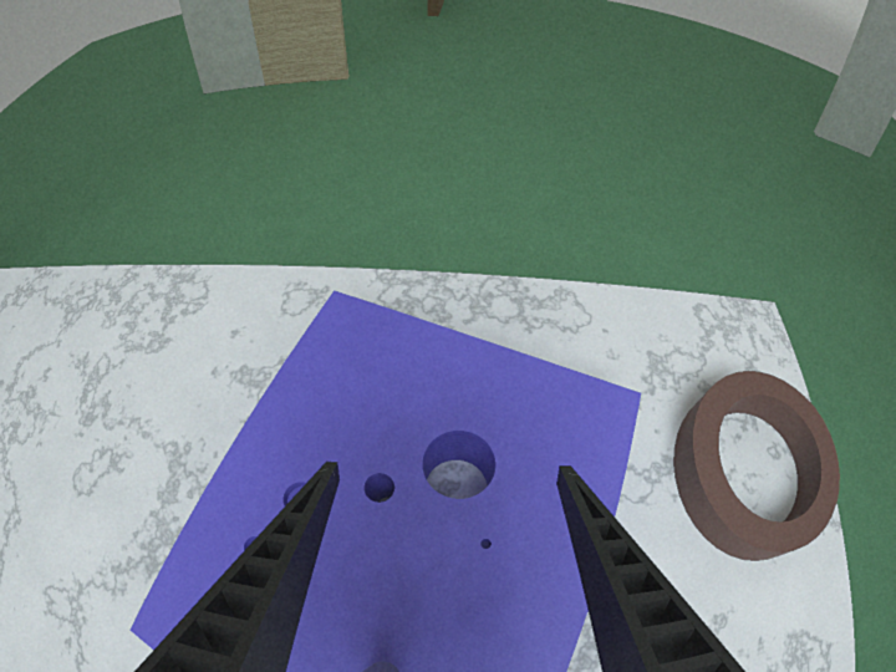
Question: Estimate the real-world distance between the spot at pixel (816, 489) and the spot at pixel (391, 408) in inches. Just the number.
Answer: 9.4

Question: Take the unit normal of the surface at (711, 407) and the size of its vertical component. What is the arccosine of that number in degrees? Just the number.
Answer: 0

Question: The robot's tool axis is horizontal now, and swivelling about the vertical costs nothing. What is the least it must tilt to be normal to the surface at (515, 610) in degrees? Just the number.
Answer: 90

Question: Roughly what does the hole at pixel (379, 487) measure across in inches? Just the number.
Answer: 0.5

